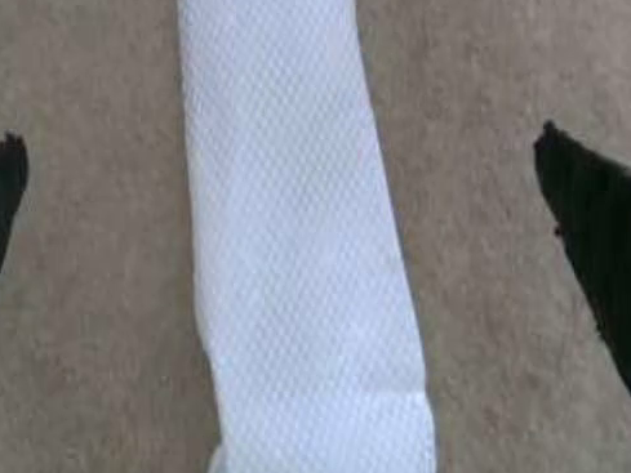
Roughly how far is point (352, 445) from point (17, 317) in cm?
14.9

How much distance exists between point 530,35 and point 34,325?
25.9cm

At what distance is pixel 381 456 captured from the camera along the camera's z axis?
26.3 cm

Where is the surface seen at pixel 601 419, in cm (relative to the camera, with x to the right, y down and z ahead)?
(13.3, 6.4, 32.2)

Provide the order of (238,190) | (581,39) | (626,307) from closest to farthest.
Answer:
(626,307), (238,190), (581,39)

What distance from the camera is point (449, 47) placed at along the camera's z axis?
0.314 meters

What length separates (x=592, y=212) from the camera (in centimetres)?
11.3

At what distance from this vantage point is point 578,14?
33.0 centimetres

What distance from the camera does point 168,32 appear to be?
0.933 ft

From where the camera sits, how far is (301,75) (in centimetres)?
27.6

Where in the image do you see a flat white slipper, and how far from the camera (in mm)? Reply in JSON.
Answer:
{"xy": [292, 213], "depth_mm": 270}

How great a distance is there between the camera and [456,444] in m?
0.305

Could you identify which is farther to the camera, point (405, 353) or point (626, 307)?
point (405, 353)

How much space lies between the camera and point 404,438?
26.6 centimetres

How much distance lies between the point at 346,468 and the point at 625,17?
8.81 inches

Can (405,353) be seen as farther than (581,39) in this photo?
No

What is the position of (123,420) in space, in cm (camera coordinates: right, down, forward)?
(-8.5, 6.1, 27.3)

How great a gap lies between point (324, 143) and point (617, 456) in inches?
7.08
